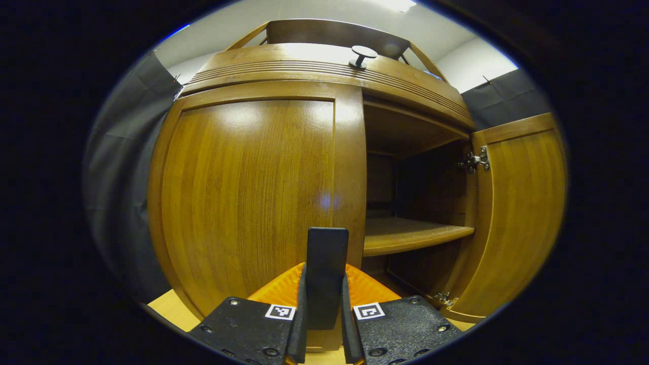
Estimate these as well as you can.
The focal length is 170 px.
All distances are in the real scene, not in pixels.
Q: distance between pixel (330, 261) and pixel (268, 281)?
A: 82 mm
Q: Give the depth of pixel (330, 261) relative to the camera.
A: 111 mm
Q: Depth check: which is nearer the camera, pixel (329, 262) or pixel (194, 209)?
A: pixel (329, 262)
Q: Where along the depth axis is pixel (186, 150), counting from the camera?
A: 143 mm
